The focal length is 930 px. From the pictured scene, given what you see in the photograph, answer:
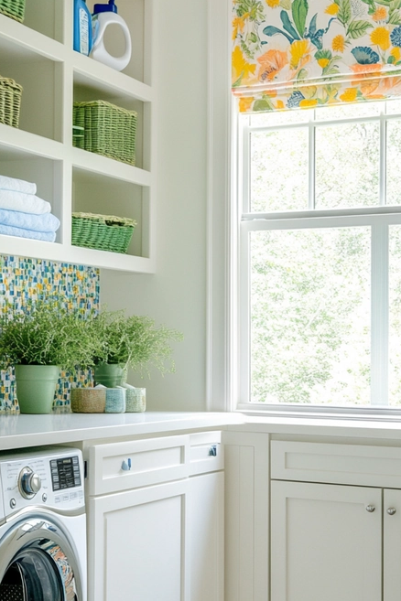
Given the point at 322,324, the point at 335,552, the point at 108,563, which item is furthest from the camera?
the point at 322,324

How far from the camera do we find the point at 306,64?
3.36 m

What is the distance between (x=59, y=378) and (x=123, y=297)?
0.48 meters

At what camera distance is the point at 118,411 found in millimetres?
3144

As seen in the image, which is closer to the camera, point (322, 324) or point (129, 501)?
point (129, 501)

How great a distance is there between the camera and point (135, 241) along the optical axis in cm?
365

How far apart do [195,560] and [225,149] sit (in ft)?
5.08

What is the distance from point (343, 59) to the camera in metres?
3.31

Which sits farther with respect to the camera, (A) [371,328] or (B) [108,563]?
(A) [371,328]

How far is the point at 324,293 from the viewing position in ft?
11.3

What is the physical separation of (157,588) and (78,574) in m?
0.44

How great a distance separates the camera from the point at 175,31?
3673mm

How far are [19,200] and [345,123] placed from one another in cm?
130

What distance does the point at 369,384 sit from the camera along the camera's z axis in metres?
3.35

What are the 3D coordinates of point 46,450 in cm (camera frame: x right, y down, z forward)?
(-39, 38, 234)

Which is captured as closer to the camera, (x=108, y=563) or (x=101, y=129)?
(x=108, y=563)

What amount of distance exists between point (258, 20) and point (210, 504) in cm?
176

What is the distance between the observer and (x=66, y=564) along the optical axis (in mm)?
2268

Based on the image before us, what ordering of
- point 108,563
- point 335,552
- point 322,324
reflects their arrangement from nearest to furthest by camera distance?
point 108,563 → point 335,552 → point 322,324

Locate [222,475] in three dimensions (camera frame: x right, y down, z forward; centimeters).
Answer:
(8, 59, 310)

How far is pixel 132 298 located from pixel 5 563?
5.77 feet

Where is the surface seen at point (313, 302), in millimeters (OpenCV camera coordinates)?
(422, 7, 3473)

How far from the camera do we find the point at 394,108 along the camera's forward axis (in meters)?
3.39
